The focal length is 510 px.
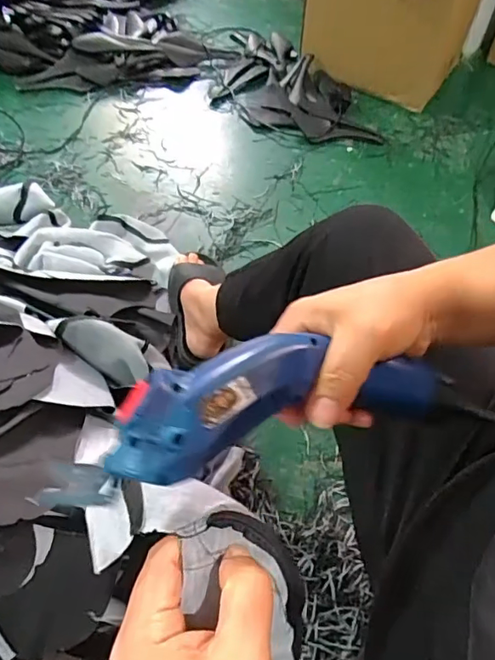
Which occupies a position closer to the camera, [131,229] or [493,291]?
[493,291]

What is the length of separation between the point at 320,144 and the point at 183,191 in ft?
1.182

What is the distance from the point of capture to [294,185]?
1.153 metres

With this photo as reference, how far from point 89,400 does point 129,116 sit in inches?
34.77

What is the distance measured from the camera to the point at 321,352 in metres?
0.289

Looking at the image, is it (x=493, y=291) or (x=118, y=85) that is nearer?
(x=493, y=291)

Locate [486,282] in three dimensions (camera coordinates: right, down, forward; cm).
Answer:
(15.2, -3.0, 32.7)

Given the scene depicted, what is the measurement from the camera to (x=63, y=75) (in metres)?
1.309

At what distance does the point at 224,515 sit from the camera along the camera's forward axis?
262 mm

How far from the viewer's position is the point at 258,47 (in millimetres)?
1432

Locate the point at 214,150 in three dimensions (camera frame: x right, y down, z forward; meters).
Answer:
(-0.077, -0.422, 1.201)

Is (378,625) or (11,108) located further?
(11,108)

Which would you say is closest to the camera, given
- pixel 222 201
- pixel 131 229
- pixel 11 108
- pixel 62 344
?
pixel 62 344

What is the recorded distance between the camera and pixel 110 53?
130.0 cm

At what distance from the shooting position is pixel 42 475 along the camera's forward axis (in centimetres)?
52.4

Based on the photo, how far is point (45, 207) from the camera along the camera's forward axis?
1.003 m

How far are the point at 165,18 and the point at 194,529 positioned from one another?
1488mm

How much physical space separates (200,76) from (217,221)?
1.700 feet

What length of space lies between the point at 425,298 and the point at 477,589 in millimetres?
158

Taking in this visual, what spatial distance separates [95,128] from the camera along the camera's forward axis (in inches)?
48.70

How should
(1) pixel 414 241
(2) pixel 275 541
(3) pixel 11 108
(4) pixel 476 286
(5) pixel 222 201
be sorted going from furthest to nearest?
(3) pixel 11 108 → (5) pixel 222 201 → (1) pixel 414 241 → (4) pixel 476 286 → (2) pixel 275 541

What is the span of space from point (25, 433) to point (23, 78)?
1110 mm

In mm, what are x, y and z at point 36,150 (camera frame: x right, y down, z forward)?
(-485, -413, 1181)
